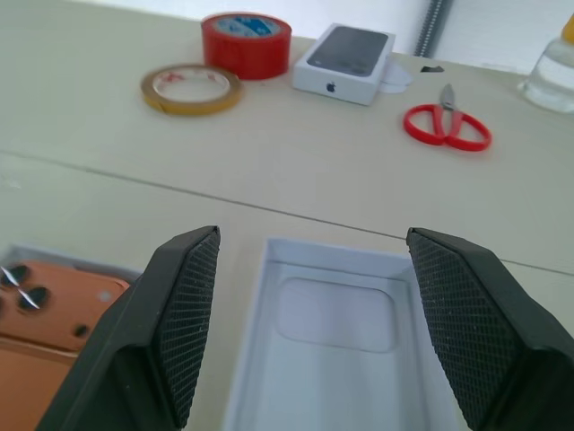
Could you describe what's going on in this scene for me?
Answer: Two black gripper fingers reach over a pale tabletop, with an empty shallow white tray between them. Farther back are two rolls of tape, a white box with an Apple logo and a pair of red-handled scissors. An orange-brown object with shiny round metal parts sits at the left, and part of a clear container with a yellow top shows at the right.
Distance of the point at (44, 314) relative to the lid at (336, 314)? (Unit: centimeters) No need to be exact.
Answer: Roughly 15 centimetres
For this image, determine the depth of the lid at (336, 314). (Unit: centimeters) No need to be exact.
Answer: Roughly 21 centimetres
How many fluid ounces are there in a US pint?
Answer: There are 16 US fluid ounces in a US pint.
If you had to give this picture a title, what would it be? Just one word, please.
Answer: Workbench
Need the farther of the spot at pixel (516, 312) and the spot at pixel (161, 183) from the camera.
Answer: The spot at pixel (161, 183)
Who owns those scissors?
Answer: Can't tell from the photo.
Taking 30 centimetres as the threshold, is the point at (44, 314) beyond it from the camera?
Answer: No
